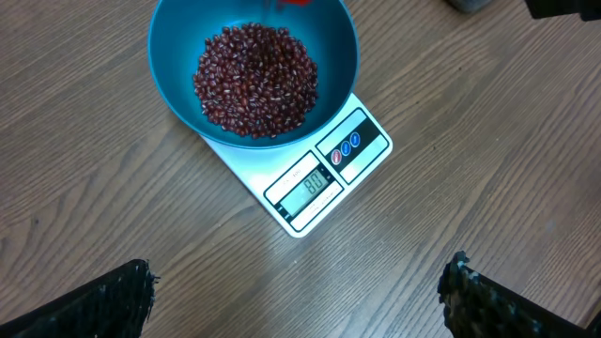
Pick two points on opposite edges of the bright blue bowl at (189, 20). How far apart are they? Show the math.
Actual size: about 15.9 cm
Edge pixels: (152, 74), (357, 74)
Apparent size = 357 - 152 = 205 px
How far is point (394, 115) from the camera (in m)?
0.360
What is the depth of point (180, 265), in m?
0.305
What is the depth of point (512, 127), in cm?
37.8
